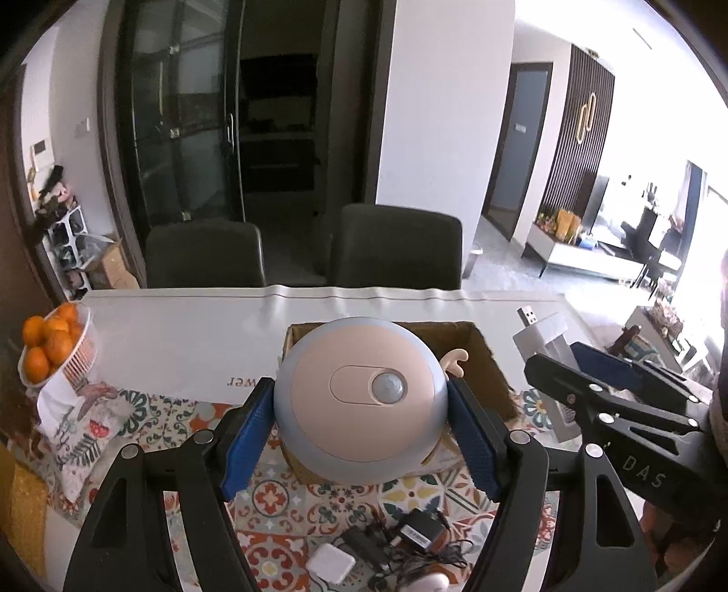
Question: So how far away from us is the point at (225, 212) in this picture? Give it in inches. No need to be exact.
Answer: About 56 in from the camera.

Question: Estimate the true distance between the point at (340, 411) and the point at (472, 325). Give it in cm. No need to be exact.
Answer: That's roughly 29 cm.

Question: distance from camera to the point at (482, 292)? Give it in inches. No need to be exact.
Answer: About 26 in.

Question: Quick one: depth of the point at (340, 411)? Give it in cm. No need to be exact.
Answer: Looks like 9 cm.

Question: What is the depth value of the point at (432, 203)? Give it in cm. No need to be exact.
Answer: 135 cm or so.

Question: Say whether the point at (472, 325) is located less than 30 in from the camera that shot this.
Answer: Yep.

